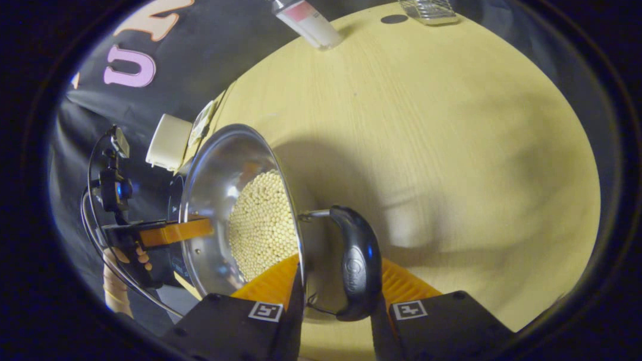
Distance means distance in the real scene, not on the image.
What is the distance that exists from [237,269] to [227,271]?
21 millimetres

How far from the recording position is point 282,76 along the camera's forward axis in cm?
32.2

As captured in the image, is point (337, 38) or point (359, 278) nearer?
point (359, 278)

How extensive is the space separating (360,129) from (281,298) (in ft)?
0.575

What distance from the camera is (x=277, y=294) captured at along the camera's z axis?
81mm

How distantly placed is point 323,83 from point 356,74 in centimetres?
5.4

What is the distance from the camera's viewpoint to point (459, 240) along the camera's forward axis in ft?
0.352

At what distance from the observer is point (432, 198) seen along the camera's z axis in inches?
5.09

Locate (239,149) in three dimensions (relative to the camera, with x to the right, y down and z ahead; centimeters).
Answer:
(-10.1, -4.2, 22.1)

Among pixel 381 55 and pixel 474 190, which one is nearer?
pixel 474 190

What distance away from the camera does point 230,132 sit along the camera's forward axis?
0.200 m

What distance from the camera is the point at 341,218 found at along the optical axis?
3.84 inches

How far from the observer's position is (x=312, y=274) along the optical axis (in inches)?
4.14

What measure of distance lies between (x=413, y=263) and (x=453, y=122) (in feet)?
0.449

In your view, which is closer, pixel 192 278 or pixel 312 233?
pixel 312 233

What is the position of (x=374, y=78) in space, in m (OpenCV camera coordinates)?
(0.060, -0.136, 0.189)

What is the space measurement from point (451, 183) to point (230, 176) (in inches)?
10.31

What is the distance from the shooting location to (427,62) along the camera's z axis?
151 mm

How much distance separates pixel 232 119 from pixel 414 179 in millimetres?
428

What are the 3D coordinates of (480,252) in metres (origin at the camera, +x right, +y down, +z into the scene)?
(0.114, 0.061, 0.094)

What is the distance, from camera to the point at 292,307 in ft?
0.232

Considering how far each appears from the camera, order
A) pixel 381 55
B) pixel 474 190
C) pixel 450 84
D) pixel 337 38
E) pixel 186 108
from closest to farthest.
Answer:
pixel 474 190, pixel 450 84, pixel 381 55, pixel 337 38, pixel 186 108

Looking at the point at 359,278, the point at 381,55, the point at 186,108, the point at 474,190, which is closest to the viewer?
the point at 359,278
